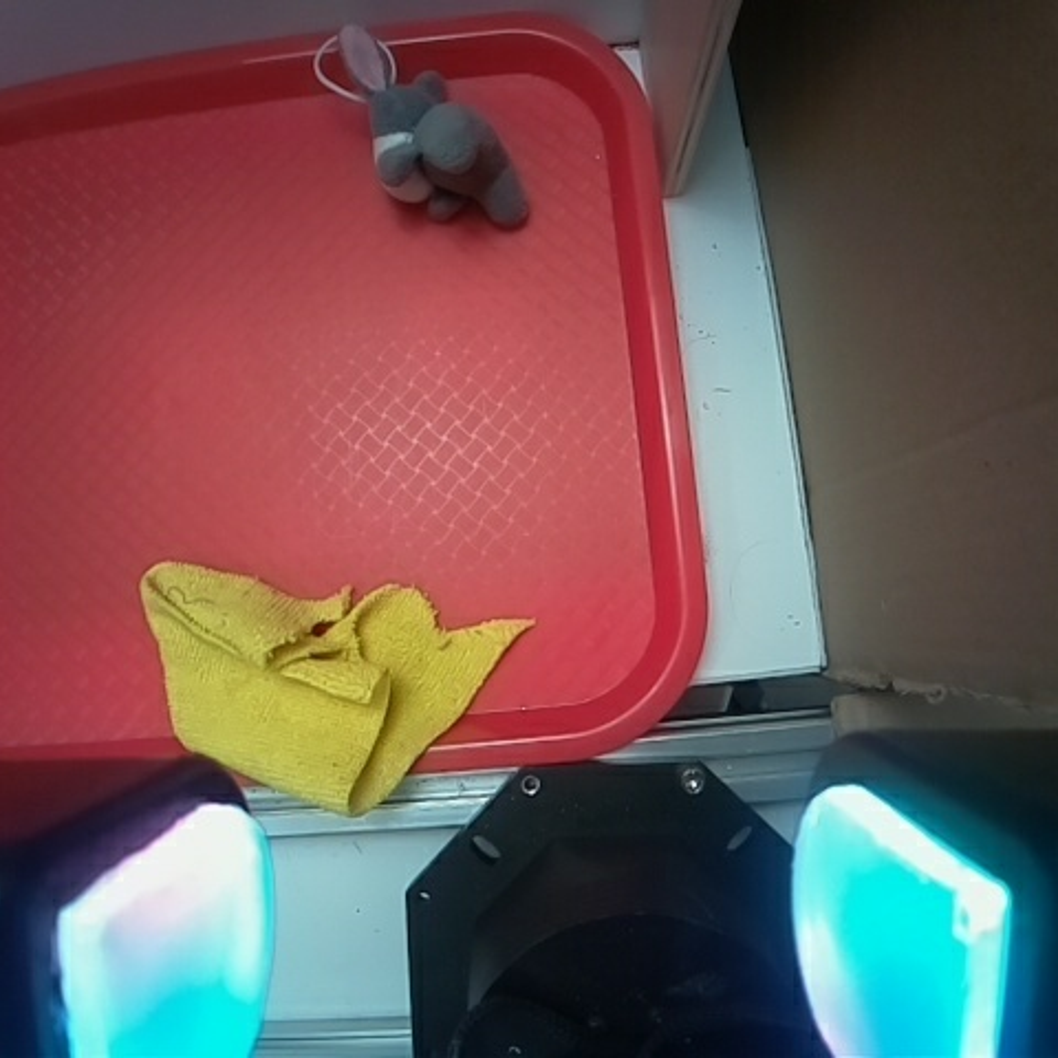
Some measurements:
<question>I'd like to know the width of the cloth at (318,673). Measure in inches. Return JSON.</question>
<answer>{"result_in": 3.4}</answer>
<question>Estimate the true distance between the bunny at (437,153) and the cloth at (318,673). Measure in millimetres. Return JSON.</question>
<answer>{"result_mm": 211}</answer>
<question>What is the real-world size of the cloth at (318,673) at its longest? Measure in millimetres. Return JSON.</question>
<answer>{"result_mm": 132}</answer>
